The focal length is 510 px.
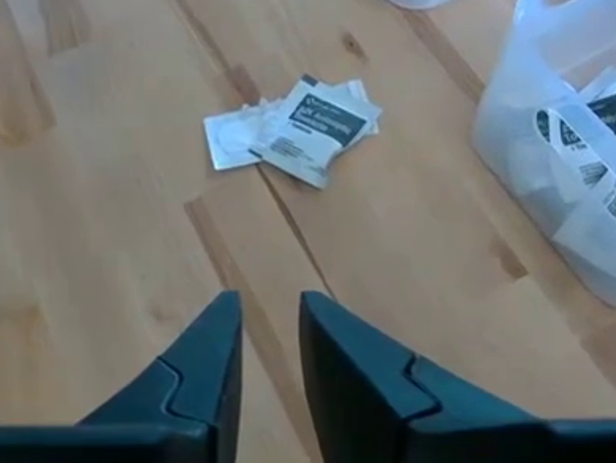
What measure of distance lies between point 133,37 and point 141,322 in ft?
0.57

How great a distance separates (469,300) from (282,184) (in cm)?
10.6

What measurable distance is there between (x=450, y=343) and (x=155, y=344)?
0.448 feet

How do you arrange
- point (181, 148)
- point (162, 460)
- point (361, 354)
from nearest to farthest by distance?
1. point (162, 460)
2. point (361, 354)
3. point (181, 148)

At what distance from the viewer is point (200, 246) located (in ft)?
0.84

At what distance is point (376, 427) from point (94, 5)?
324 millimetres

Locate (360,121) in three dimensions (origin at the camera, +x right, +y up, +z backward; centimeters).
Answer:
(2.6, 5.8, -28.0)

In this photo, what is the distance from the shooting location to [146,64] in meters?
0.29

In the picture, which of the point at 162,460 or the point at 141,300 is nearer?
the point at 162,460

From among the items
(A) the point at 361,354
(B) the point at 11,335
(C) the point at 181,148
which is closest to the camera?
(A) the point at 361,354

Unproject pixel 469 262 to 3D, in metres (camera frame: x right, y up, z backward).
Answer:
(0.076, -0.015, -0.260)

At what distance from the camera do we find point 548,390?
24.2 cm

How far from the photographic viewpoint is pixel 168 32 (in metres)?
0.30

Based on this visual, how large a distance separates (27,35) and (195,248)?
0.592 ft

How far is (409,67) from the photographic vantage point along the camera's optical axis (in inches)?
11.75

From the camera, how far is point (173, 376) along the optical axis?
0.07m

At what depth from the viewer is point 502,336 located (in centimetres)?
24.9

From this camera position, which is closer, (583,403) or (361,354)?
(361,354)

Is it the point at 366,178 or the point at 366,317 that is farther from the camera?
the point at 366,178

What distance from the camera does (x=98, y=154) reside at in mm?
272

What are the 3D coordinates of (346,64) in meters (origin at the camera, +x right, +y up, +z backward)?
(0.020, 0.094, -0.298)

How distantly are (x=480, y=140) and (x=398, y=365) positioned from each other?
225mm

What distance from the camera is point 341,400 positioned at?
83 mm
